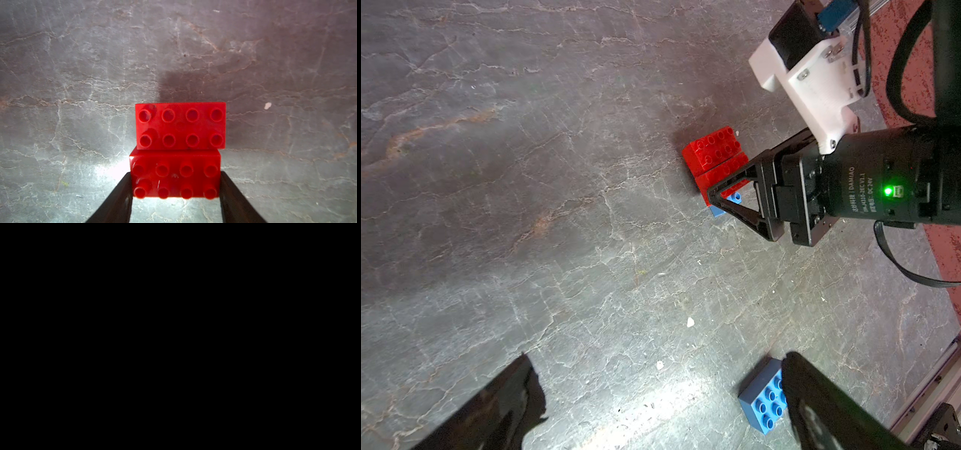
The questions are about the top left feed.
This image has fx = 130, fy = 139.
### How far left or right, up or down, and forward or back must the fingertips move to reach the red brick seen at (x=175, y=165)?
Roughly 0.1 cm to the left, 1.8 cm up and 0.2 cm back.

